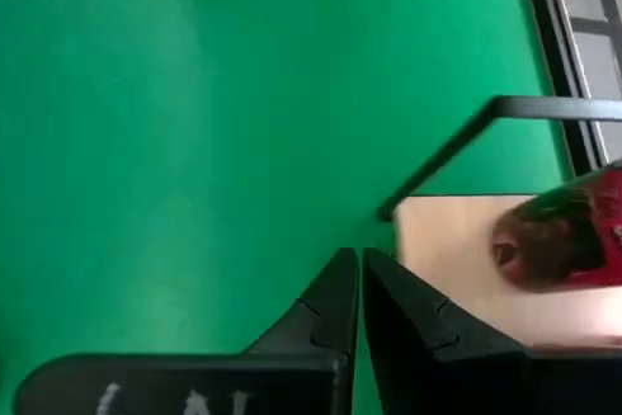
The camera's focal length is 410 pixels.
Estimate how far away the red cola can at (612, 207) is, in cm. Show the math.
True span ≈ 6.2 cm
Opposite edges: (609, 164), (618, 285)
Apparent span = √((618 − 609)² + (285 − 164)²) = 121 px
Depth = focal length × true span ÷ apparent span = 410 × 6.2 ÷ 121 = 21.0 cm
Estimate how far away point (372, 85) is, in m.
0.383
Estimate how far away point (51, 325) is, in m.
0.281
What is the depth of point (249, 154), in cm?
34.2
